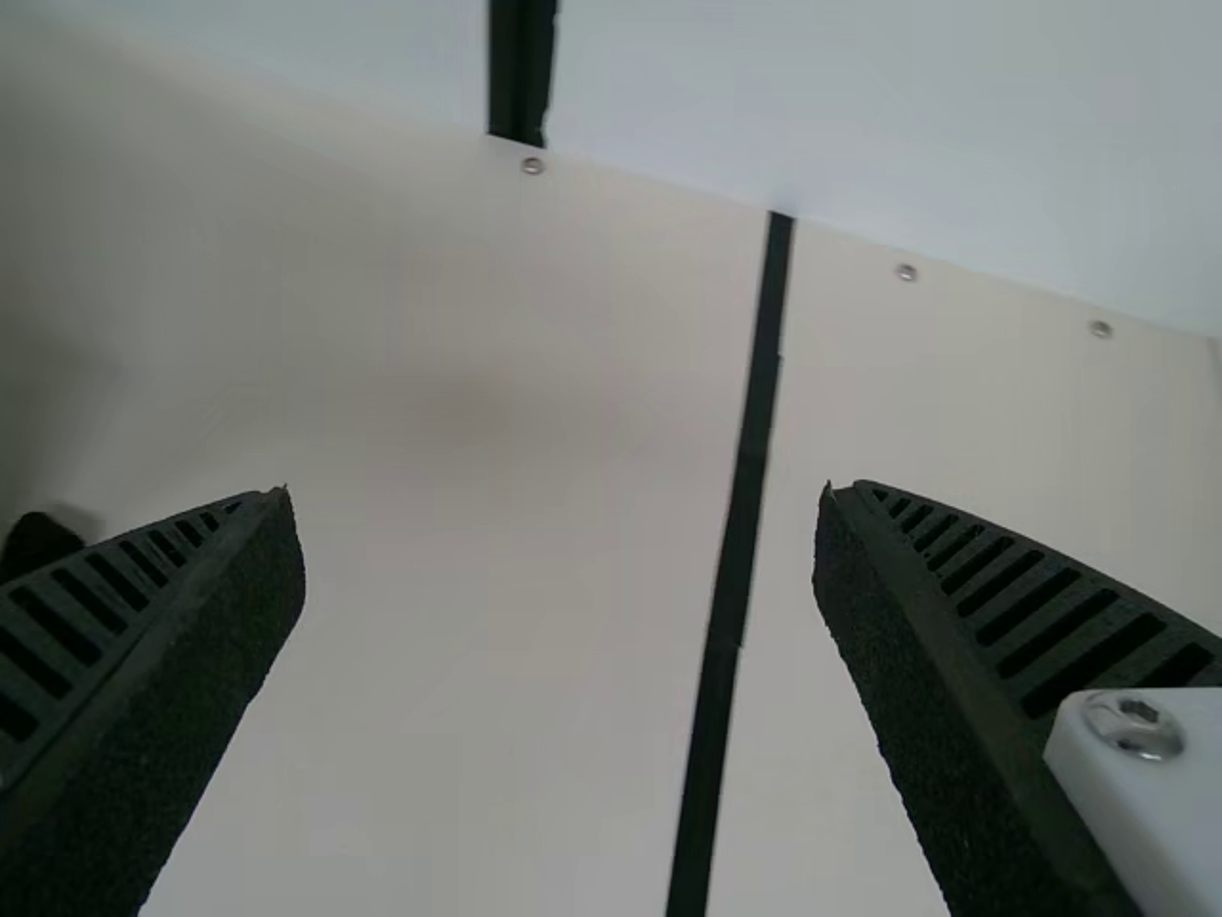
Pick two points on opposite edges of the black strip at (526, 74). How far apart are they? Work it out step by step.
Real size ≈ 3.9 cm
Opposite edges: (489, 74), (550, 74)
Size in pixels = 550 - 489 = 61 px
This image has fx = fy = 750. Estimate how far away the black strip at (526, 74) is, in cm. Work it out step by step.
Depth = focal length * real size / size in pixels = 750 * 3.9 / 61 = 48.0 cm
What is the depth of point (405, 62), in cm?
46.1
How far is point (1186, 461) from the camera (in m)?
0.469
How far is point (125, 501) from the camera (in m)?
0.353
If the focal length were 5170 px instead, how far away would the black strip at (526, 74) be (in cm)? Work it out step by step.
Depth = focal length * real size / size in pixels = 5170 * 3.9 / 61 = 330.5 cm
